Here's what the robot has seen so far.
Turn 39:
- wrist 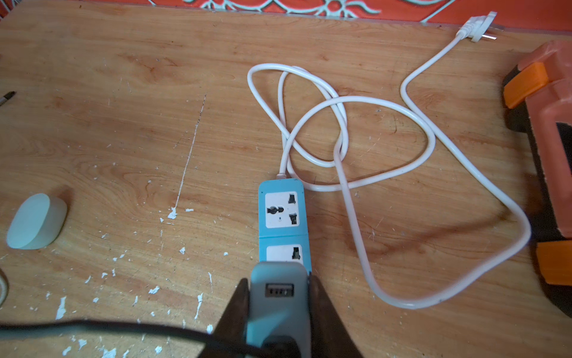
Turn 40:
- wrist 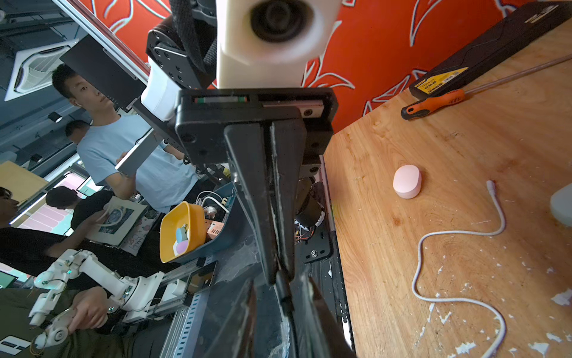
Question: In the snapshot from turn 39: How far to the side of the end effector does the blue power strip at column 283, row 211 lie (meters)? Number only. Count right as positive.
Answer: +0.002

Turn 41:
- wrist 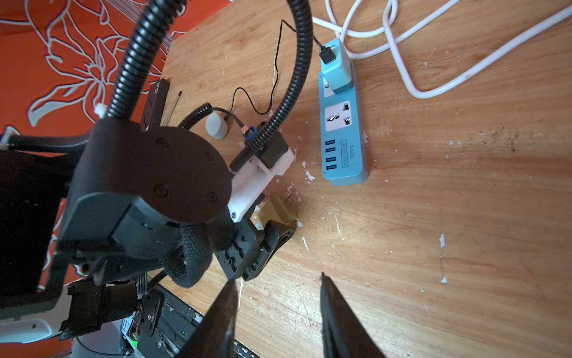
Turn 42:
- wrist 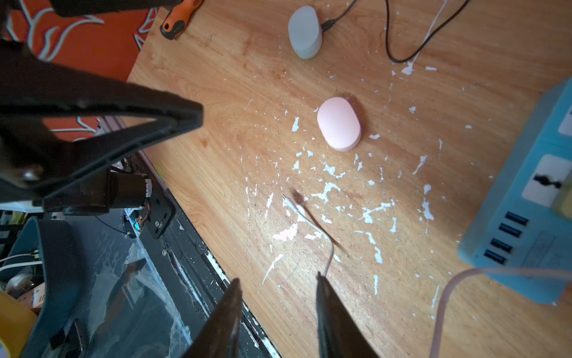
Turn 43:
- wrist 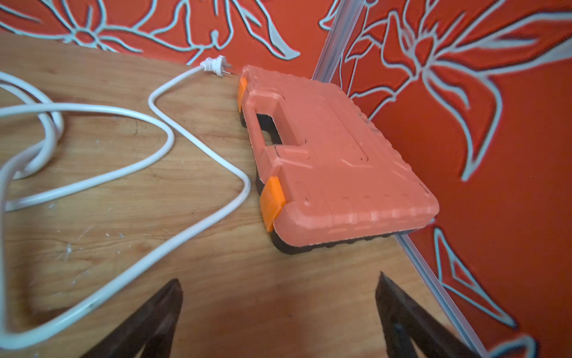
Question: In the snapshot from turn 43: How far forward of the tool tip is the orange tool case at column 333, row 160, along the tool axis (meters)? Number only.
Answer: 0.129

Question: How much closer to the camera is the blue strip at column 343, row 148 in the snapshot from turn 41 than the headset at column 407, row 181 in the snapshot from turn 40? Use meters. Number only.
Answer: 0.113

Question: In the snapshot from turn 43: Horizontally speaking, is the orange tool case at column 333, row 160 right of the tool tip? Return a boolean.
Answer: true

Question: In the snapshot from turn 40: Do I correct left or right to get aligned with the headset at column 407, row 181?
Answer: right

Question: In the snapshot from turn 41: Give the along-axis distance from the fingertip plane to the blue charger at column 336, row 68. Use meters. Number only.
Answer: 0.192

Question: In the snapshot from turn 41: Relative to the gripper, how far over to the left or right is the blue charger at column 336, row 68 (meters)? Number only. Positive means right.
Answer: +0.062

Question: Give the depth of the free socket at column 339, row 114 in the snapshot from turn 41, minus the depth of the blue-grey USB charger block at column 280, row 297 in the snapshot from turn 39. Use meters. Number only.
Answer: 0.176

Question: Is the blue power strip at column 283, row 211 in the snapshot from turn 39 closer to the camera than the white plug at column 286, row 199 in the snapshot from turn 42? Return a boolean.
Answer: true

